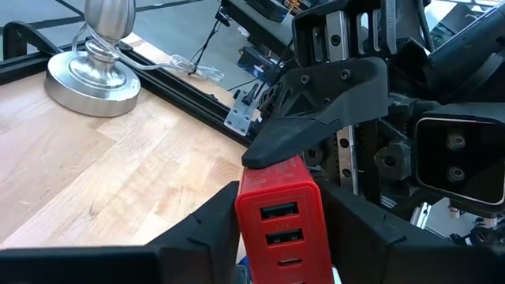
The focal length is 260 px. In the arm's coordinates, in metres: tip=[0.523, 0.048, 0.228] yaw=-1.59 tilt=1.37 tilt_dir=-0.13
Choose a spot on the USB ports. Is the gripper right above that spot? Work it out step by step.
USB ports: pixel (278, 211)
Spot straight below the gripper: (278, 189)
Offset right in the image ≈ -0.008 m
Offset up in the image ≈ -0.024 m
Image right, in the arm's axes = (cos(yaw), sin(yaw)) = (cos(-1.59), sin(-1.59)) = (-0.019, -1.000)
Image up, in the arm's axes = (-sin(yaw), cos(yaw)) = (1.000, -0.019)
Move = offset right × image right + offset up × image up = -0.008 × (-0.019, -1.000) + (-0.024) × (1.000, -0.019) = (-0.024, 0.008) m
Goal = tip + move = (0.523, 0.048) + (-0.024, 0.008) = (0.499, 0.056) m
Distance to move = √((-0.024)² + 0.008²) = 0.025 m
Lined up (within 0.02 m)? 0.025 ≥ 0.02, so no
